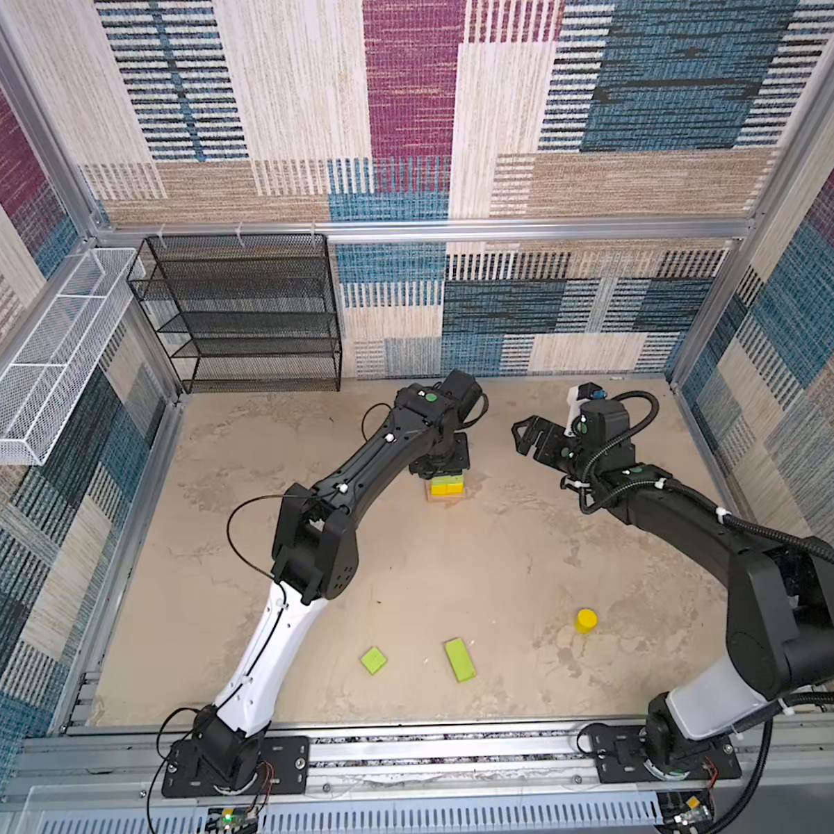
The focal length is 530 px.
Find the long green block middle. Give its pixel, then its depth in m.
(460, 659), 0.835 m
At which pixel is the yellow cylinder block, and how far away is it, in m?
(587, 619), 0.859 m
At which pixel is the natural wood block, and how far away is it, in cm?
(431, 497), 102.3 cm
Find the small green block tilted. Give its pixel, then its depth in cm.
(373, 659), 83.4 cm
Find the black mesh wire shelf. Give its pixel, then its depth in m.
(239, 312), 1.120 m
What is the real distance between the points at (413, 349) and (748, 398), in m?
0.68
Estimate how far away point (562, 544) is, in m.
0.97
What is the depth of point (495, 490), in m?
1.04
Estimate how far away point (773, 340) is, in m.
0.94
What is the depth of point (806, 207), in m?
0.86
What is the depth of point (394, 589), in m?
0.92
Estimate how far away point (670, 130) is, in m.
0.84
